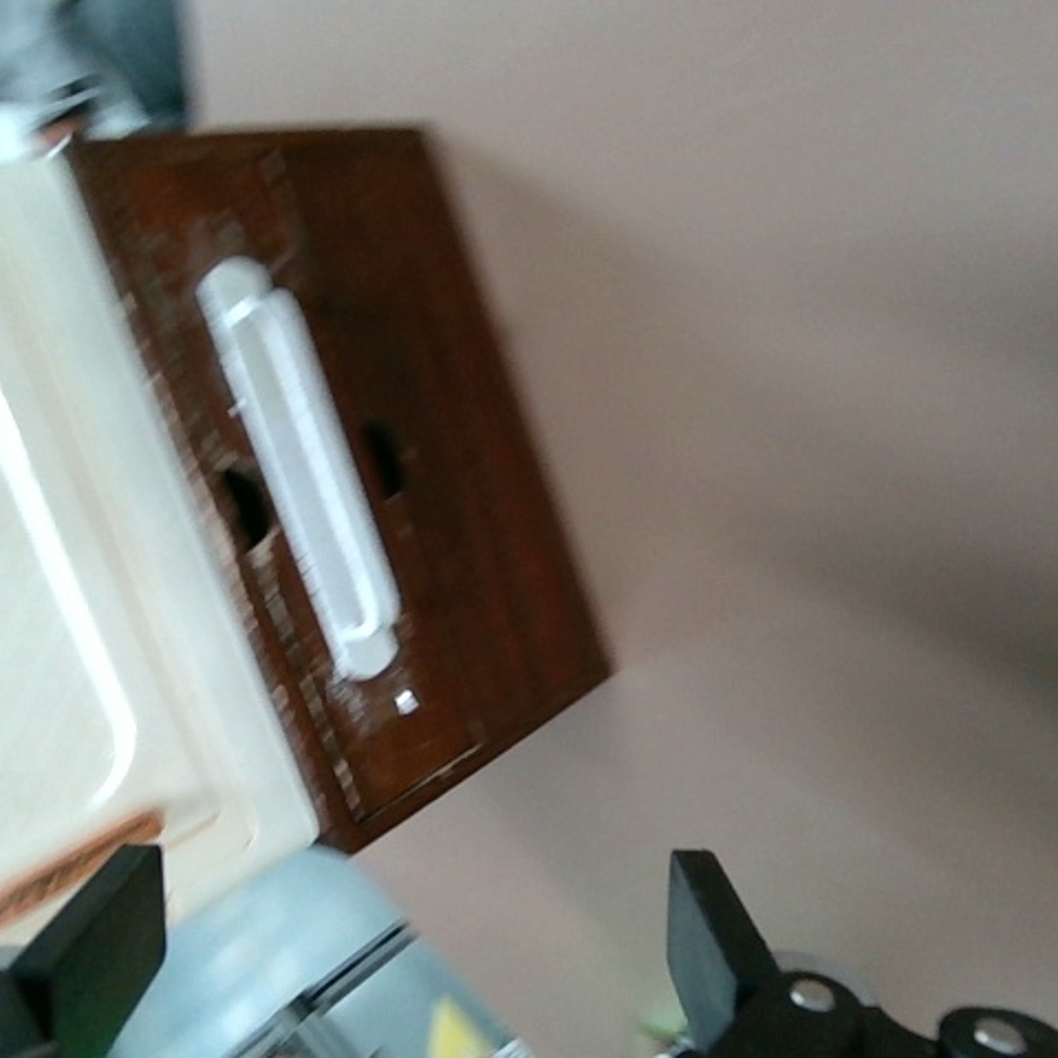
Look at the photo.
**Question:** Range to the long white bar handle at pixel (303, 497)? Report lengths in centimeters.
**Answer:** 41.3 centimeters

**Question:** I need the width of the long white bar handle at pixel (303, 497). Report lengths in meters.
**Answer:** 0.043 meters

